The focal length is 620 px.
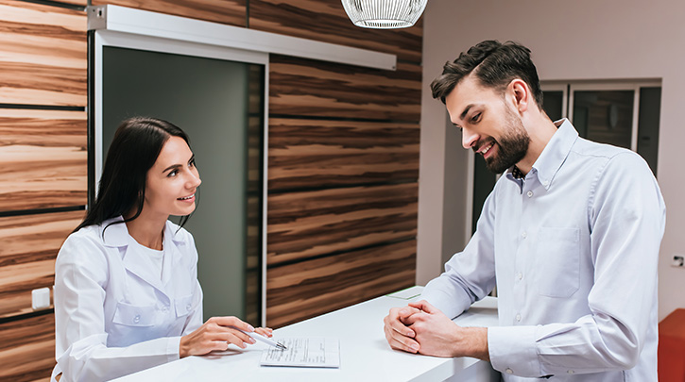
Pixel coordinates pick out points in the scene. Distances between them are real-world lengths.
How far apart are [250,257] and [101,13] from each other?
1684 millimetres

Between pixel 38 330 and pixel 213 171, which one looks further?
pixel 213 171

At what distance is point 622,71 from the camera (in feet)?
13.9

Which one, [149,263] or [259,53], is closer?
[149,263]

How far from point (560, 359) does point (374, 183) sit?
3.28 m

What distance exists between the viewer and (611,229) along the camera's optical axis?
4.98ft

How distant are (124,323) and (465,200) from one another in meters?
3.74

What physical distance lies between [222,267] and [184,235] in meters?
1.46

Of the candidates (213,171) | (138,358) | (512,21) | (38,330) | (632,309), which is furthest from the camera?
(512,21)

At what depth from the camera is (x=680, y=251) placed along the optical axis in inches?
159

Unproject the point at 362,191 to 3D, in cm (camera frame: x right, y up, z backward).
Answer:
(15, 0, -464)

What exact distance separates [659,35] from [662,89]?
35cm

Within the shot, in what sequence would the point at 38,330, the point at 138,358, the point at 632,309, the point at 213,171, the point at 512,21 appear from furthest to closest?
the point at 512,21 > the point at 213,171 > the point at 38,330 > the point at 138,358 > the point at 632,309

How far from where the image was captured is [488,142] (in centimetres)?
175

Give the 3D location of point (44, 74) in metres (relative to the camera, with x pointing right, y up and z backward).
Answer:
(-1.33, 0.52, -2.75)

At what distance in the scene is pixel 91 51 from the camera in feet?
9.48

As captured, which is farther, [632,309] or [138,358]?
[138,358]

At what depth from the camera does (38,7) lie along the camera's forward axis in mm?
2705

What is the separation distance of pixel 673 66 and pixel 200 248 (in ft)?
10.6

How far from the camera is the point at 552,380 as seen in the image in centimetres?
169

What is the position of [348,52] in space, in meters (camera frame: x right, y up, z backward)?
(0.04, 0.95, -4.23)

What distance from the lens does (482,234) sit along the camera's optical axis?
2059 millimetres

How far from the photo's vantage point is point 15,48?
2.64 m
